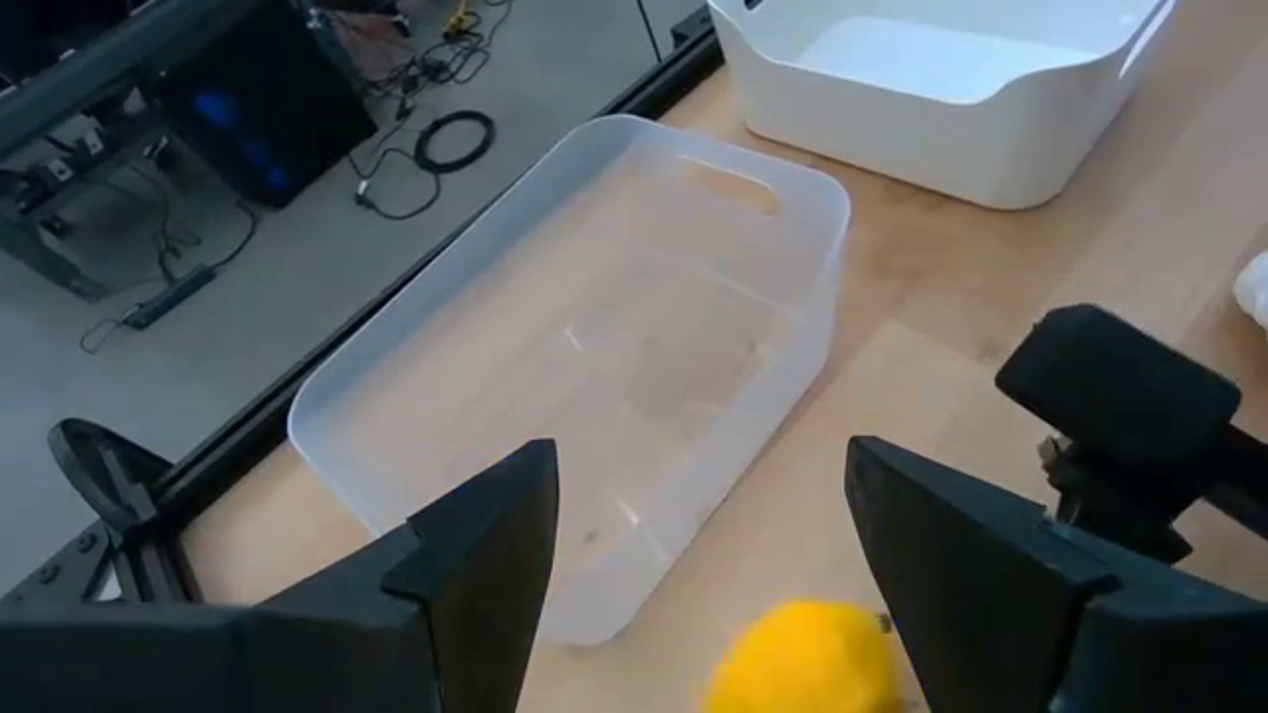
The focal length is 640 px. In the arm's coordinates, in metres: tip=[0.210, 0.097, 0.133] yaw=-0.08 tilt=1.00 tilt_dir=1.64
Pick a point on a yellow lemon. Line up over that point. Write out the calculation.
Yellow lemon: pixel (807, 664)
Spot straight below the gripper: (751, 629)
Error right in the image ≈ 0.016 m
Error up in the image ≈ -0.012 m
Image right, in the arm's axes = (cos(yaw), sin(yaw)) = (cos(-0.08), sin(-0.08)) = (0.997, -0.080)
Image up, in the arm's axes = (-sin(yaw), cos(yaw)) = (0.080, 0.997)
Move = error right × image right + error up × image up = 0.016 × (0.997, -0.080) + (-0.012) × (0.080, 0.997) = (0.015, -0.013) m
Goal = tip + move = (0.210, 0.097) + (0.015, -0.013) = (0.225, 0.084) m
Length of the move = √(0.015² + (-0.013)²) = 0.01985 m
Already lined up (within 0.02 m)? 0.01985 < 0.02, so yes
